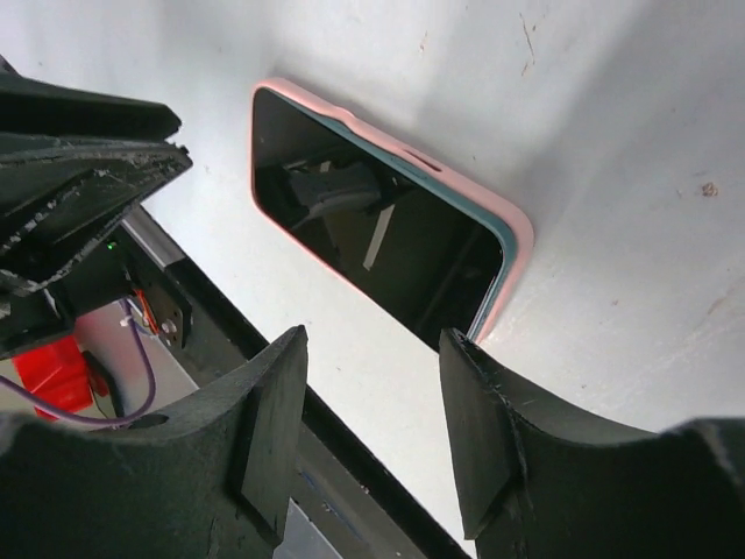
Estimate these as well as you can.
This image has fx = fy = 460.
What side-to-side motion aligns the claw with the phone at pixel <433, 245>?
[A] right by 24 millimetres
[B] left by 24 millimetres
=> A
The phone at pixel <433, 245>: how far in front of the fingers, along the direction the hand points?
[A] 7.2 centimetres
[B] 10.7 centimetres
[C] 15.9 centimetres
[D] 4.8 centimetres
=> D
